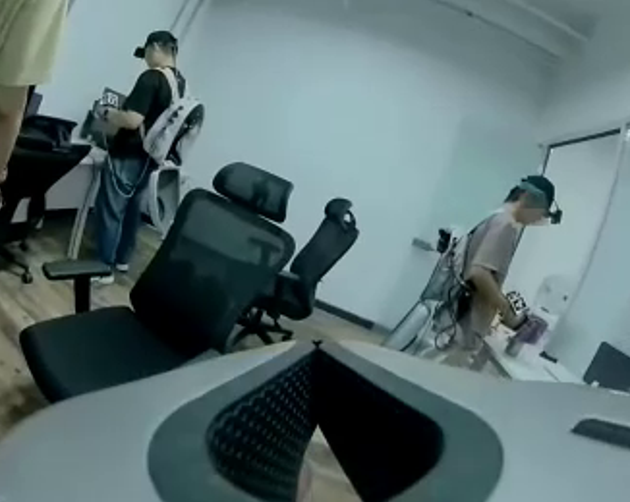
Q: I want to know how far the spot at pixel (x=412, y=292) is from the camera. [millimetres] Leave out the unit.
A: 2806
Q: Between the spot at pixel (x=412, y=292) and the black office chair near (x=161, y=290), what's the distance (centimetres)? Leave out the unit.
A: 233.9
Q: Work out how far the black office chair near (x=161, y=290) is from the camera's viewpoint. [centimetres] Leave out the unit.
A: 106.3
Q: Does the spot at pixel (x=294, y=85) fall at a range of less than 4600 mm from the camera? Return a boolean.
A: true
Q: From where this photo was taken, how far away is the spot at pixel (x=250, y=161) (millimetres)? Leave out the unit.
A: 2763
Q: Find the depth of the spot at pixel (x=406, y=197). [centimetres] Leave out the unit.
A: 267.1
